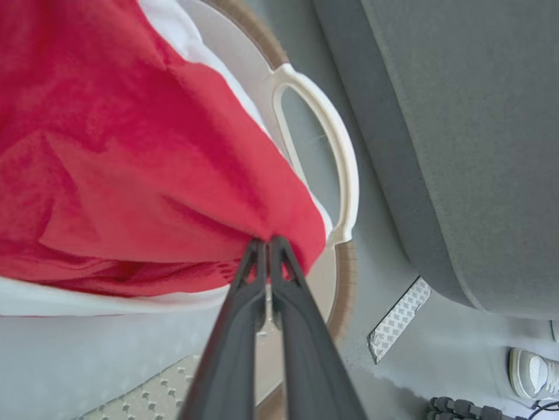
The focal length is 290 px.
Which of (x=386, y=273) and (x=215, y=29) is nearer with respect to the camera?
(x=215, y=29)

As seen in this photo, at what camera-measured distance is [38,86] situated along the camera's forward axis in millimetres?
120

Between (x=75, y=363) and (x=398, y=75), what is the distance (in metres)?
0.387

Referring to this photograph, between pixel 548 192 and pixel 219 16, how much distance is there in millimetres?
311

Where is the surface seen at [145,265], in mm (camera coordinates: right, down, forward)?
(-72, 30, 149)

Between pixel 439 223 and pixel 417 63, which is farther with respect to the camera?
pixel 439 223

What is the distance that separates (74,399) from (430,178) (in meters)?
0.378

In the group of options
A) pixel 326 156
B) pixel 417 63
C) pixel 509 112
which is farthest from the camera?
pixel 326 156

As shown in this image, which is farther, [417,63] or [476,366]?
[476,366]

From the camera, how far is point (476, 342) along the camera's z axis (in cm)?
57.4

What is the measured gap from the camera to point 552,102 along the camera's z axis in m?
0.242

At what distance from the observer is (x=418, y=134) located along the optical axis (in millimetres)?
331

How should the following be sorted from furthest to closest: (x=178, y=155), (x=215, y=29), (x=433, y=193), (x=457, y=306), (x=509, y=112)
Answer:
(x=457, y=306)
(x=433, y=193)
(x=509, y=112)
(x=215, y=29)
(x=178, y=155)

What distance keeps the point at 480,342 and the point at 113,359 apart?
68.8 centimetres

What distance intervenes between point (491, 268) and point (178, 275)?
33.9cm

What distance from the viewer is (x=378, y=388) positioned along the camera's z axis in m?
0.390

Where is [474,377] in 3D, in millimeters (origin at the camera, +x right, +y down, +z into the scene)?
(385, 329, 551)

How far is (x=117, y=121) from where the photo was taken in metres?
0.125

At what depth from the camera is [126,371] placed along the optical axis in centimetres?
16.9

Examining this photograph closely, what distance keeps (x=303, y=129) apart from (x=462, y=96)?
18.1 cm

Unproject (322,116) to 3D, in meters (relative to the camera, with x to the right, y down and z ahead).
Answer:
(0.025, -0.054, 0.170)

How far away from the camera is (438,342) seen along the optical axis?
49.2 centimetres

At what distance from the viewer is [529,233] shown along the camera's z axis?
0.284 metres
